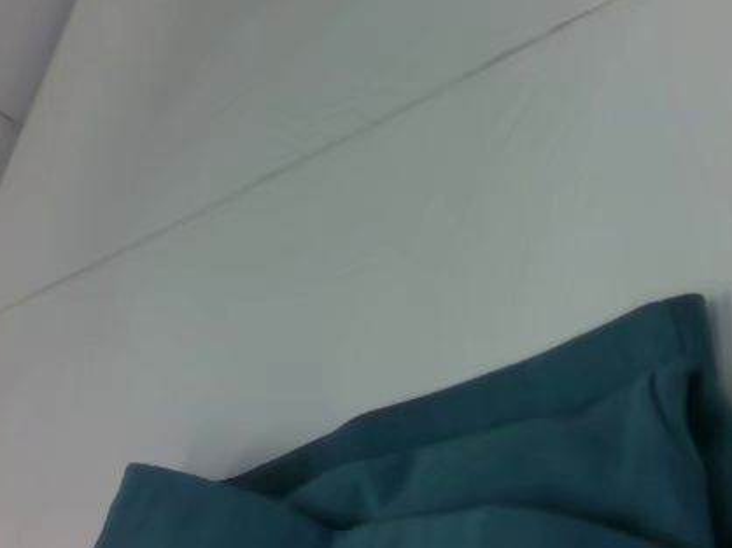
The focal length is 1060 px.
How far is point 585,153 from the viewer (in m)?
0.34

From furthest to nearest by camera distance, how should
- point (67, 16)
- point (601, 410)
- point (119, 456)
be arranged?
point (67, 16)
point (119, 456)
point (601, 410)

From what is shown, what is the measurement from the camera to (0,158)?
2.988 ft

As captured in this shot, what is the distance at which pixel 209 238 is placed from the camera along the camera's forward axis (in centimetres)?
51.9

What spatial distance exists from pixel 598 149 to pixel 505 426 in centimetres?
9.5

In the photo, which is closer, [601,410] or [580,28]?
[601,410]

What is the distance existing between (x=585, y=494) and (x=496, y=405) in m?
0.06

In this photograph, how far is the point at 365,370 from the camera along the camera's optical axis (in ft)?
1.21

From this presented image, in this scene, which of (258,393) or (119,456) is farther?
(119,456)

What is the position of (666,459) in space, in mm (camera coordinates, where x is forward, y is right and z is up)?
(246, 70, -43)

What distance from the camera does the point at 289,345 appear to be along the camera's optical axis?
41.5 cm

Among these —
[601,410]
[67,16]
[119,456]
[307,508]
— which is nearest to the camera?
[601,410]

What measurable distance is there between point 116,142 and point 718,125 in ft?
1.57

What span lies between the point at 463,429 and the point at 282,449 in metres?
0.09

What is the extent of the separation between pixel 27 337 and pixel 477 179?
37.5 centimetres

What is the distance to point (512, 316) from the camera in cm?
32.5

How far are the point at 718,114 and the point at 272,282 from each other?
0.21 meters

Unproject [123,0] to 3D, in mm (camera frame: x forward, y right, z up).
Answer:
(847, -191, 215)

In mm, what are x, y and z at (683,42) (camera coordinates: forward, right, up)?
(326, 98, 71)

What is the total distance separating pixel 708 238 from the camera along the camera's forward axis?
28.2 centimetres

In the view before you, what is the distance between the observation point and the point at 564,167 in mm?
341

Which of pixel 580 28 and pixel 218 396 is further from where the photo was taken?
pixel 218 396

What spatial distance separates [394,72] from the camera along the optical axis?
456 millimetres
